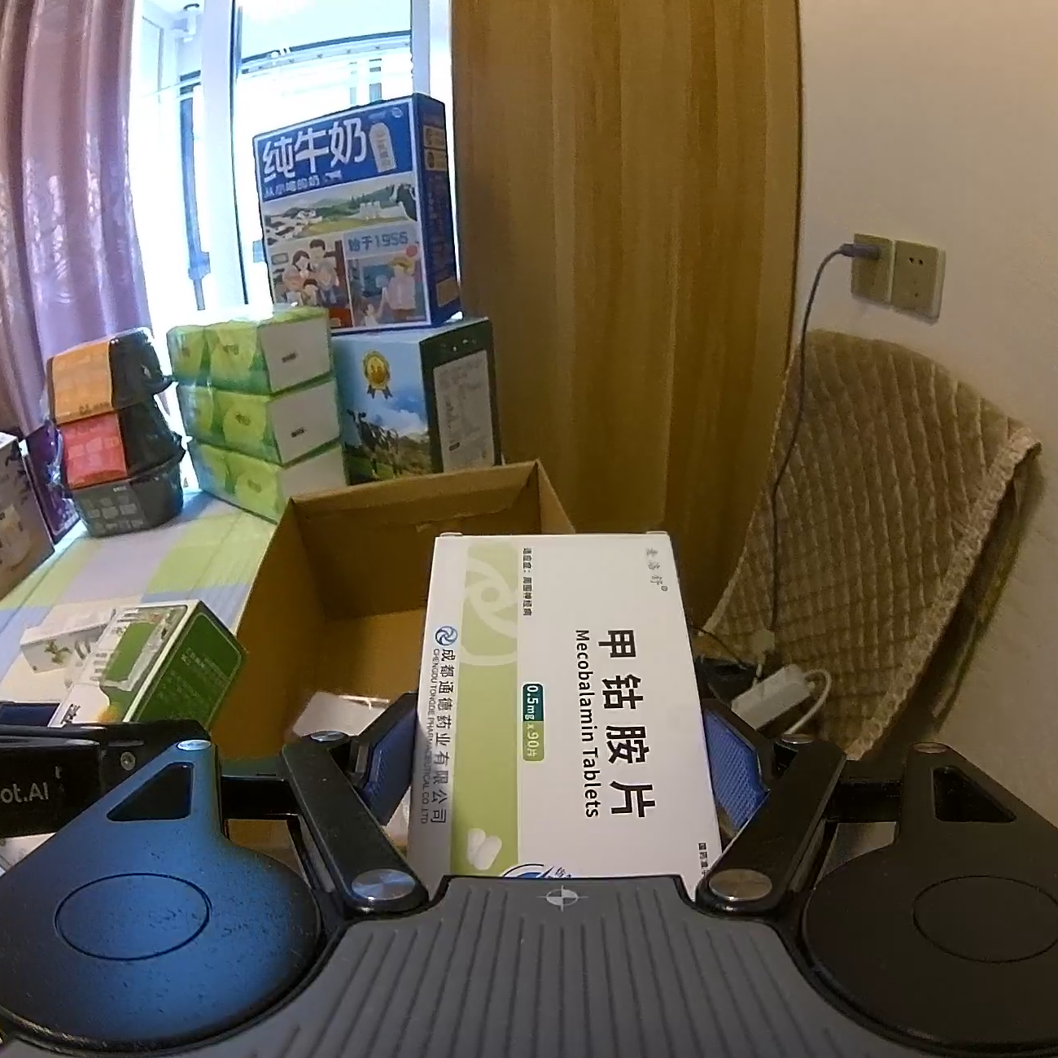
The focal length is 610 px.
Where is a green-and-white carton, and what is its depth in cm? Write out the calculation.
Pixel: (560, 754)
Edges: (418, 711), (699, 712)
Span in pixels = √((699 − 418)² + (712 − 711)²) = 281 px
True span ≈ 6.3 cm
Depth = focal length × true span / span in pixels = 610 × 6.3 / 281 = 13.7 cm
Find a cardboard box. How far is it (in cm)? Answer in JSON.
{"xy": [356, 207], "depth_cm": 57.9}
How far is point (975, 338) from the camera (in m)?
0.515
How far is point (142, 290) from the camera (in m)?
1.226
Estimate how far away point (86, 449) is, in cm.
61.1
